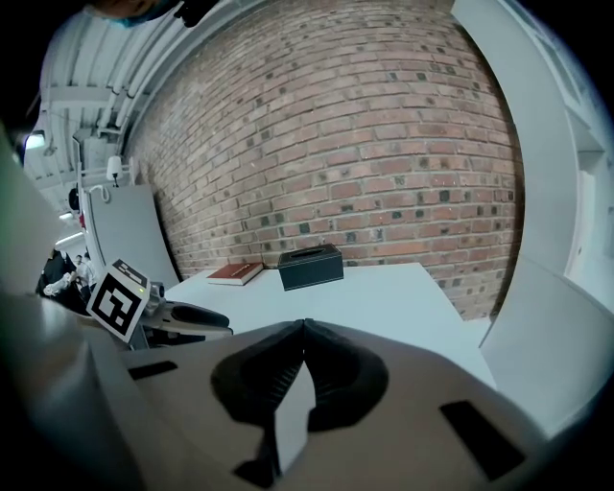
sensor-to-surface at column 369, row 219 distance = 484 mm
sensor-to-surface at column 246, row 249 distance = 691 mm
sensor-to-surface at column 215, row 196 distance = 648 mm
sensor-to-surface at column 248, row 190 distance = 585 mm
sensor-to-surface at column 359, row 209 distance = 485 mm
